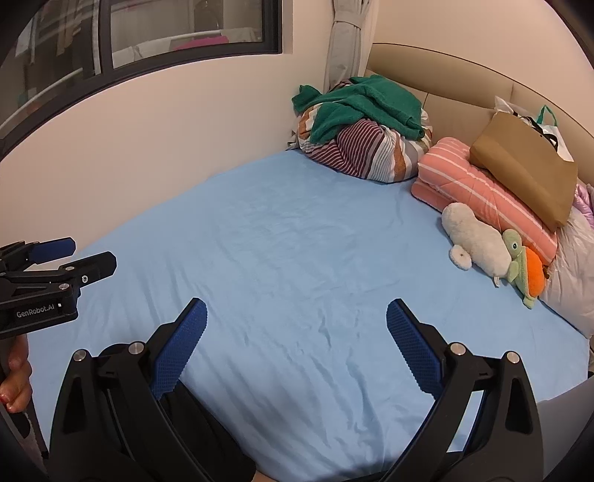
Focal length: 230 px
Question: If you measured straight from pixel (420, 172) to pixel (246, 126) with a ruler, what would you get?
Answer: about 0.703 m

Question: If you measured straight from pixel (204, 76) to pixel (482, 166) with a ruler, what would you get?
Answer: about 1.004 m

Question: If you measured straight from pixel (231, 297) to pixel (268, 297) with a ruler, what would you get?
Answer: about 0.080 m

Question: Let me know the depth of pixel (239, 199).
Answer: about 0.743 m

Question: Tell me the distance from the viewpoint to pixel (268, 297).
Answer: about 0.473 m

